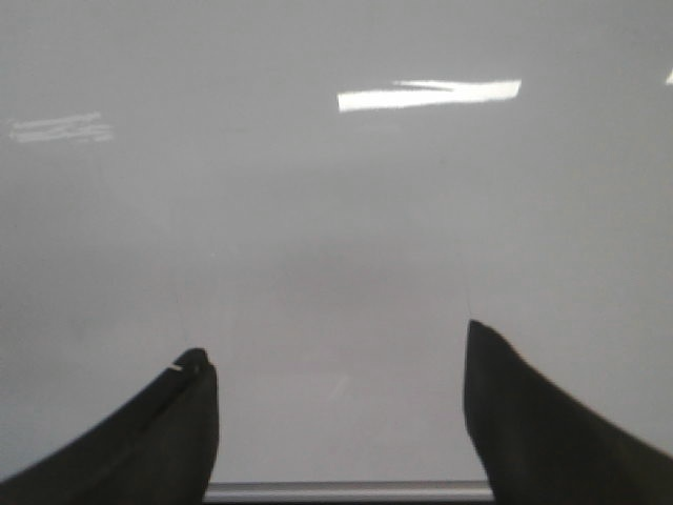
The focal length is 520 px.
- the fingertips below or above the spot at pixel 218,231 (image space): below
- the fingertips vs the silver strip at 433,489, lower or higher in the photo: higher
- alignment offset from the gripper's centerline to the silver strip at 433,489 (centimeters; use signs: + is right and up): +8.0, -28.2
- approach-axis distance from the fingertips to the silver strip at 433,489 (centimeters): 24.3
